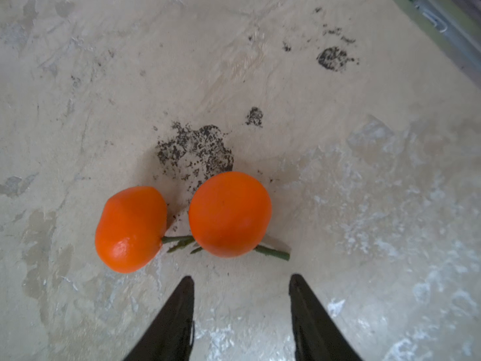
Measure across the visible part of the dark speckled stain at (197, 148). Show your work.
Real size ≈ 4.7 cm
Opposite edges: (162, 168), (222, 135)
Size in the image = √((222 - 162)² + (168 - 135)²) = 68 px
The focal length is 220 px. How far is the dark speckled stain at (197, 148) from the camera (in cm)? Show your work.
Distance = focal length × real size / size in the image = 220 × 4.7 / 68 = 15.2 cm
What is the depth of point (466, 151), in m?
0.12
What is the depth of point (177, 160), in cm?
15.0
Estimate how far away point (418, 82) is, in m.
0.13
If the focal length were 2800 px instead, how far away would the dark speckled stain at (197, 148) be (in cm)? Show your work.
Distance = focal length × real size / size in the image = 2800 × 4.7 / 68 = 193.5 cm
